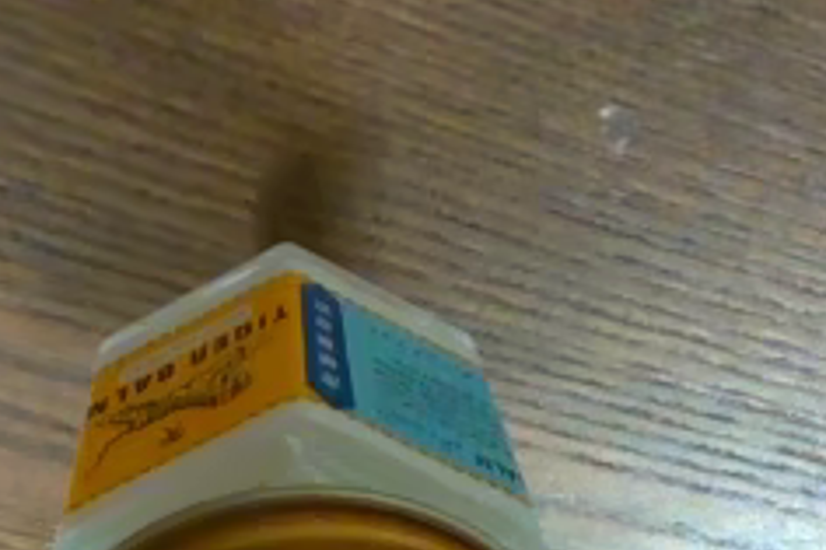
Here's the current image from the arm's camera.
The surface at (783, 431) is 0.000 meters above the table.
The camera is 0.127 meters above the table.
